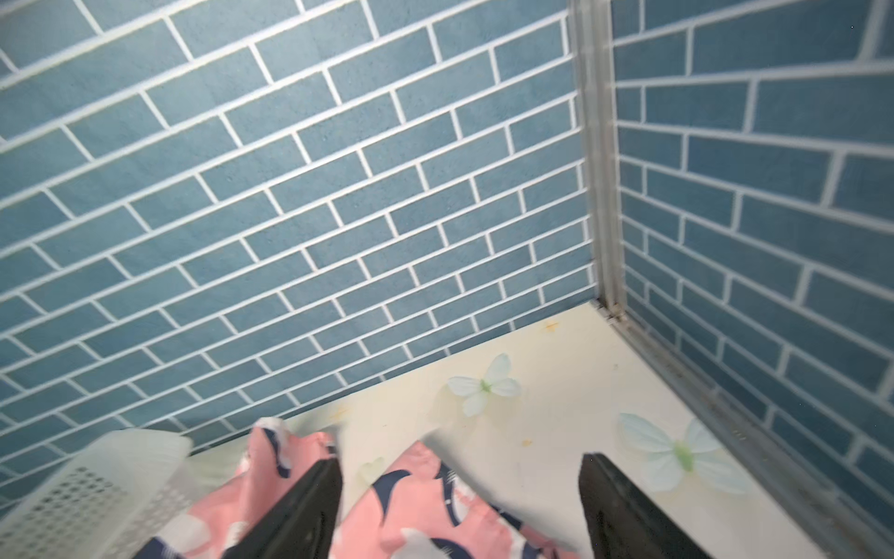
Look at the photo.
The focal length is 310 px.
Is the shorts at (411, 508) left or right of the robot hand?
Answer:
left
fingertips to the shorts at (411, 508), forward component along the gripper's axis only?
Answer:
about 0.138 m
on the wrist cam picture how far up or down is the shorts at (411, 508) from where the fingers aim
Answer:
down by 0.262 m
